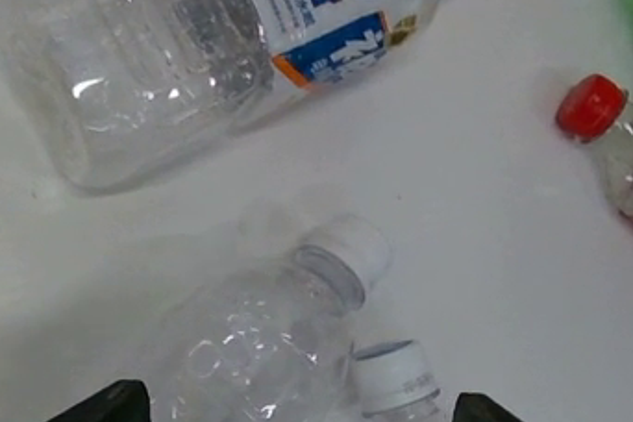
Query: Seen from the camera, is the motion right or left when the hand shifts sideways from where the white cap at pixel (393, 374) is to where the white-capped bottle at pixel (160, 45) is?
Result: left
Query: If the arm is centered on the white cap at pixel (393, 374) and needs to be centered on the white-capped bottle at pixel (160, 45), does it move right or left in the camera view?
Result: left
Query: In a Cartesian frame with y pointing up over the image, would subtracting the y of the white cap at pixel (393, 374) from the y of the white-capped bottle at pixel (160, 45) give a positive or negative number?
Result: positive
